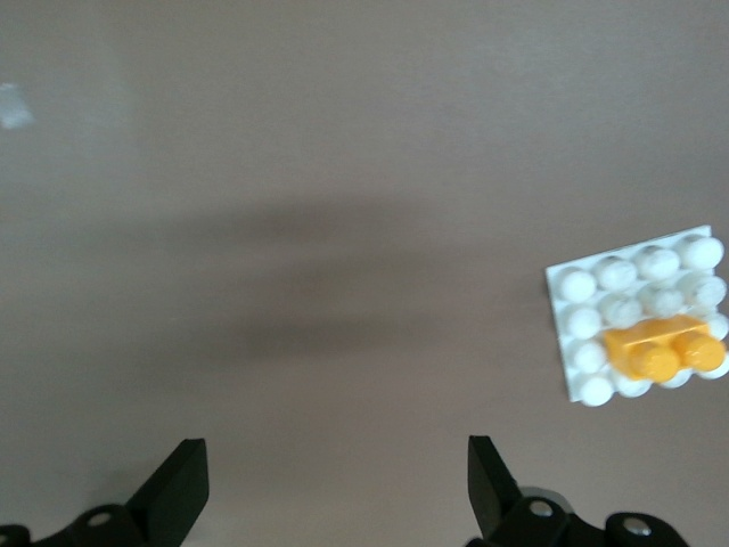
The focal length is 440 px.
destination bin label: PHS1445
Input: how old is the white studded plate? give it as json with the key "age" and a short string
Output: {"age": "can't tell from the photo"}
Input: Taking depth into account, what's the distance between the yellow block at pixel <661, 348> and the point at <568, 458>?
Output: 0.154 metres
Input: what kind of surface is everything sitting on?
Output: a plain greyish-brown surface
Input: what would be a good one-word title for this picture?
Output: bricks
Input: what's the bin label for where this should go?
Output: the bin label is PHS1445.
